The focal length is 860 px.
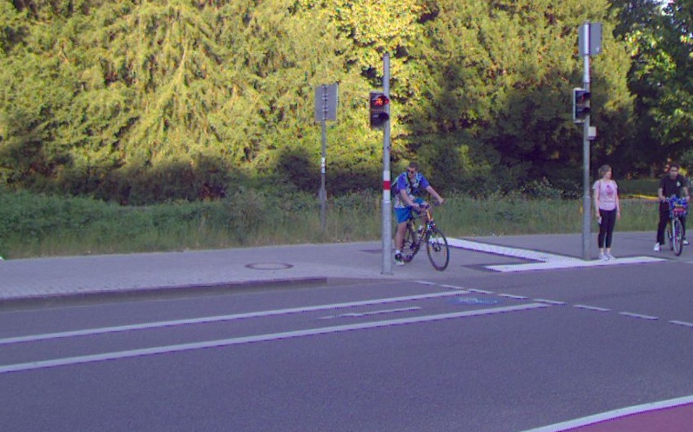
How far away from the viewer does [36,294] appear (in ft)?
35.6

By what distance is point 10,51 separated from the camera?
33.3m

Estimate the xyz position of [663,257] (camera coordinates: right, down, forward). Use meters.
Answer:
(5.67, 0.71, 15.43)

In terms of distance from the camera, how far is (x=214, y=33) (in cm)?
3577

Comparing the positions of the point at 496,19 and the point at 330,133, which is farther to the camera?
the point at 496,19

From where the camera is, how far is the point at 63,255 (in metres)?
14.5

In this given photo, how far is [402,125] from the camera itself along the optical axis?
3757 centimetres

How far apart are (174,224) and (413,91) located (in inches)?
927

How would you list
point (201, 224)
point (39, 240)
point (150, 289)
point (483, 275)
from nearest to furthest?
point (150, 289) → point (483, 275) → point (39, 240) → point (201, 224)

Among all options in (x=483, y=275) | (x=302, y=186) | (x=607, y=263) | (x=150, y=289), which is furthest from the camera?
(x=302, y=186)

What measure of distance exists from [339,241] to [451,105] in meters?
21.5

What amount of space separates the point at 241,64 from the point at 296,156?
4.46 m

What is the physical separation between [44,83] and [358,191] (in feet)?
43.4

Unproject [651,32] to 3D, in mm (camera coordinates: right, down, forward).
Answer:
(17831, -10328, 49433)

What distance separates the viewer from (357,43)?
38.3 meters

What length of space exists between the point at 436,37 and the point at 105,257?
28225 millimetres

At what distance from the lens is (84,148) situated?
113ft

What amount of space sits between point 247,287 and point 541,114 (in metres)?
29.2

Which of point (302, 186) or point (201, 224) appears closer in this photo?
point (201, 224)

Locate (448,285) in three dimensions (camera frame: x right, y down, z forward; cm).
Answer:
(139, 90, 1175)

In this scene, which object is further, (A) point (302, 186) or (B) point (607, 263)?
(A) point (302, 186)

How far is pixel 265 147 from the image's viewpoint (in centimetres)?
3369

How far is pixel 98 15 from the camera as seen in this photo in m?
34.0
